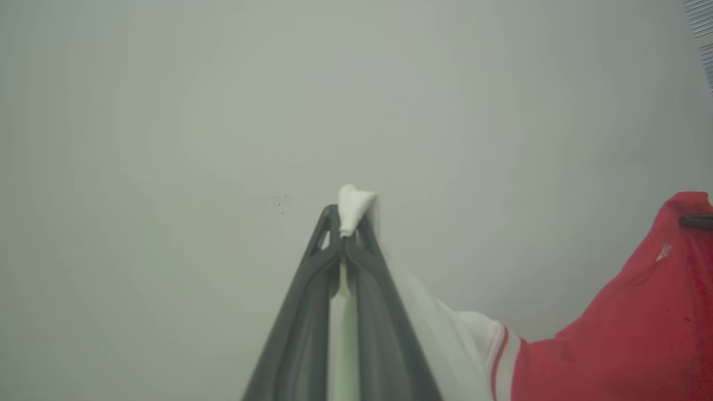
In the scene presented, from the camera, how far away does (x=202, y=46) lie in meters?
0.388

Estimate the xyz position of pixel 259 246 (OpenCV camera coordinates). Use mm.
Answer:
(-143, 68, 413)

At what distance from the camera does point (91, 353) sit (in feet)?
1.245

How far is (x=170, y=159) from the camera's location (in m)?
0.389

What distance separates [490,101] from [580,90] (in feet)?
0.529

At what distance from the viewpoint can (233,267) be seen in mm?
408

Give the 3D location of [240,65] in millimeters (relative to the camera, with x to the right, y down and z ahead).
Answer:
(-168, -197, 397)

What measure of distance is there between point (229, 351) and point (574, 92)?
0.693 meters

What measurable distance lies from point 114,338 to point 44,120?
0.324 metres

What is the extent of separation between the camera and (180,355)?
0.405 meters

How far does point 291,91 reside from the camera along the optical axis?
40.7 cm

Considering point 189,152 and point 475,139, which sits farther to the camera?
point 475,139

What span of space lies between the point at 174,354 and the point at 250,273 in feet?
0.532

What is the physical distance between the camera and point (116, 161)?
0.379 meters

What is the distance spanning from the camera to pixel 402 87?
43.1 centimetres

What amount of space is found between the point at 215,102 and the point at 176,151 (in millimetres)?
91

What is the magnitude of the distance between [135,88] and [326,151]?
0.935 feet

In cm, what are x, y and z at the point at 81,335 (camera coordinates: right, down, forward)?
(-39.1, 19.4, 37.7)

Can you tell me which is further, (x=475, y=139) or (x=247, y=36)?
(x=475, y=139)

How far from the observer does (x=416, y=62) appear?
430 millimetres
